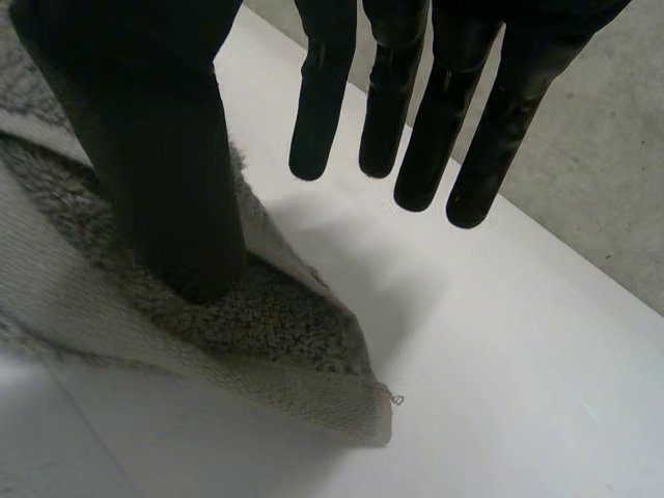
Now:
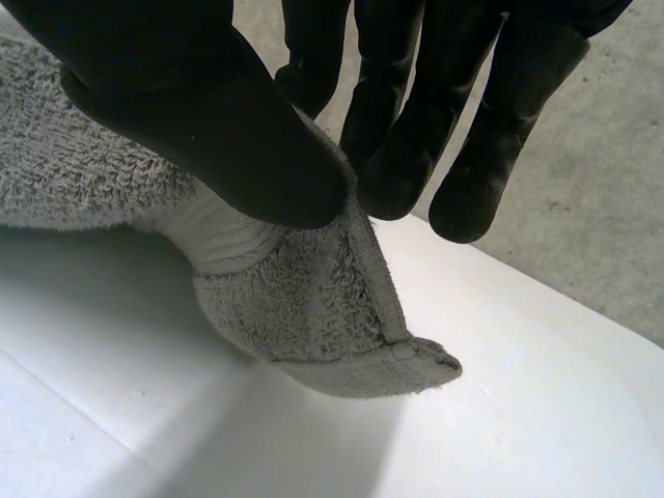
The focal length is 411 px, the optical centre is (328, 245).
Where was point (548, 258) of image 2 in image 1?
[658, 273]
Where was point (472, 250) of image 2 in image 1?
[561, 244]
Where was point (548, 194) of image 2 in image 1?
out of view
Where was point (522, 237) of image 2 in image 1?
[629, 240]
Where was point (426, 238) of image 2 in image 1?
[510, 217]
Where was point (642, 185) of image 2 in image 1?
out of view
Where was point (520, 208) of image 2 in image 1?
[636, 204]
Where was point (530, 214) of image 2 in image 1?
[648, 214]
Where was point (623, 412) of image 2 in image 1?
out of view
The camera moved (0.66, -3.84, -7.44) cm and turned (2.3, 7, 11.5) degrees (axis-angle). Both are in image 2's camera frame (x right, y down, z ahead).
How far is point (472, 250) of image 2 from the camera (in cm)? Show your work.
Match in image 1: (561, 244)
Lens distortion: small
With the camera's turn undone = (561, 244) rotated by (-2.3, -7, -11.5) degrees = (496, 221)
Disparity in y = 221 − 250 = -29 px
Pixels from centre = 221 − 245 = -24 px
Depth = (focal length × move down − pixels from centre × move ahead) ÷ disparity = (411 × (-3.84) − (-24) × (-7.44)) ÷ (-29) = (-1578.24 − 178.56) ÷ (-29) = -1756.8 ÷ (-29) = 60.6 cm
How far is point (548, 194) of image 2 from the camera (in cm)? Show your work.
Match in image 1: out of view, so can't triangulate
Estimated depth ≈ 56.8 cm
